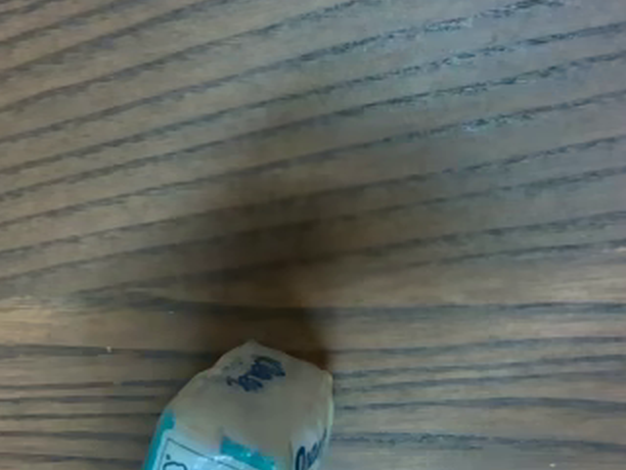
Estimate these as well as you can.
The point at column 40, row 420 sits 15.7 cm from the camera.
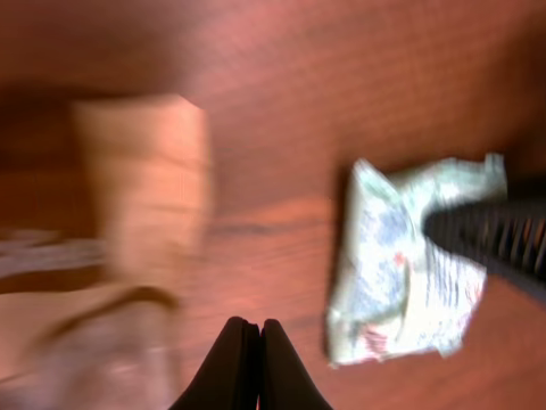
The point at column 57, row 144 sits 14.9 cm from the camera.
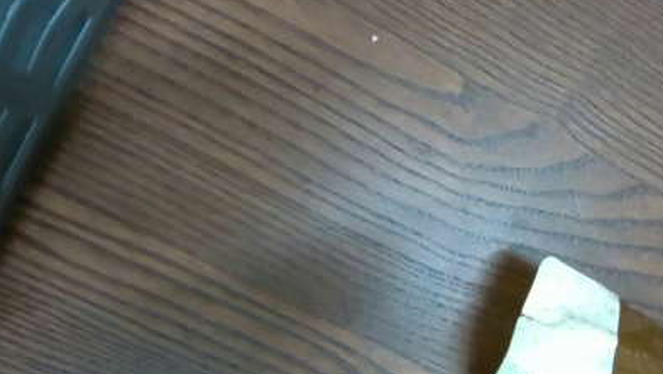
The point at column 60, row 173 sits 23.4 cm from the camera.
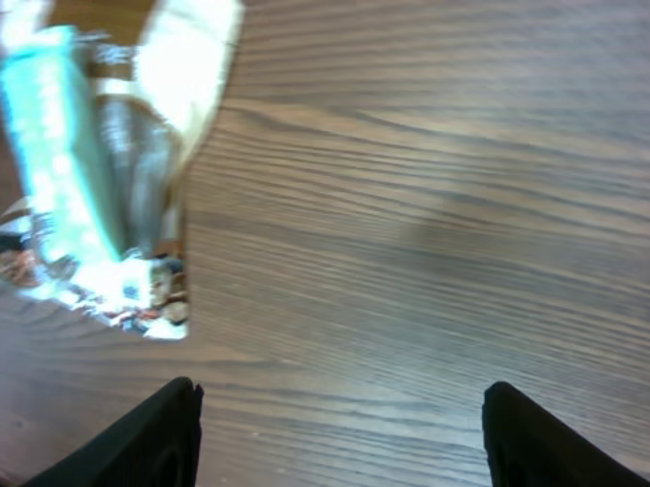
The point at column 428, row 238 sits 23.9 cm from the camera.
